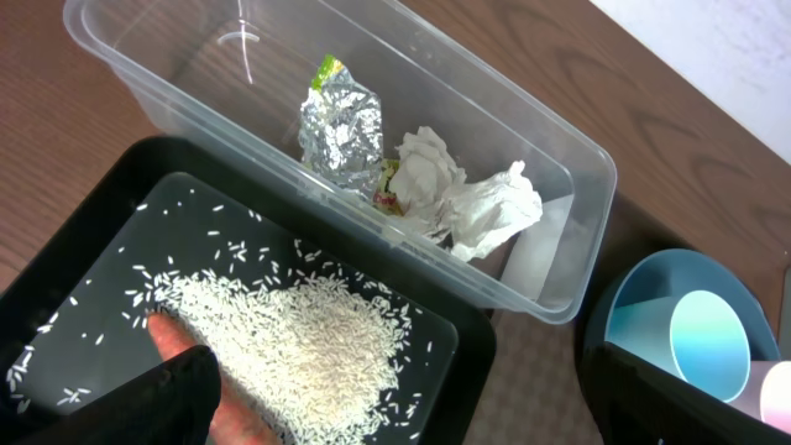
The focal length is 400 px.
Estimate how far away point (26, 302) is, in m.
0.221
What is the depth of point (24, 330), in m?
0.226
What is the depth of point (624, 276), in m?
0.324
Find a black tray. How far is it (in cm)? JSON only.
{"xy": [161, 166], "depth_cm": 26.4}
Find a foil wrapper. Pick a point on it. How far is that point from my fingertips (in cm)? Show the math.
Where the fingertips would meet: at (394, 365), depth ≈ 9.5 cm
Foil wrapper: at (341, 106), depth ≈ 28.4 cm
Ahead = object depth - fingertip depth = 28.4 - 9.5 = 18.9 cm
Right of the fingertips ≈ -3.9 cm
Down from the fingertips ≈ -11.6 cm
Distance = √(ahead² + right² + down²) = √(18.9² + (-3.9)² + (-11.6)²) = 22.5 cm
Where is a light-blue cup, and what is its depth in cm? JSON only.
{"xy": [682, 331], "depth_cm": 31.4}
